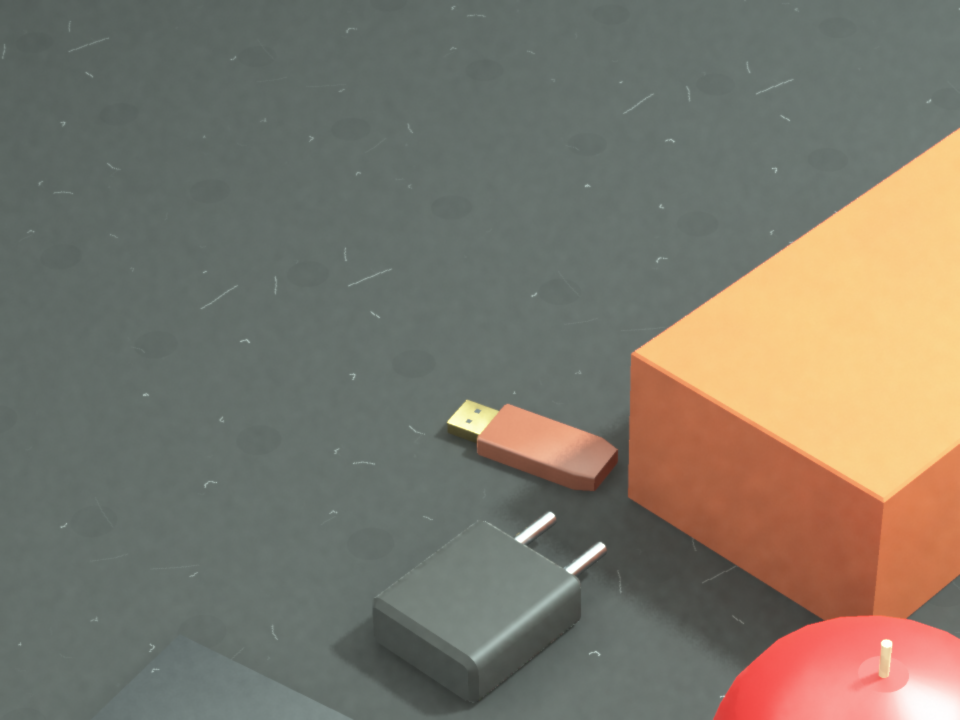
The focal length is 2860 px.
Find the distance between the plug at (x=481, y=607) and the camera. I need it in cm. Digits only.
77.7
Distance of the surface at (x=427, y=473) from camera < 40 cm? (Y/N)
N
In this picture, how far from the camera is the surface at (x=866, y=340)? I need it in cm. Digits only.
80.2
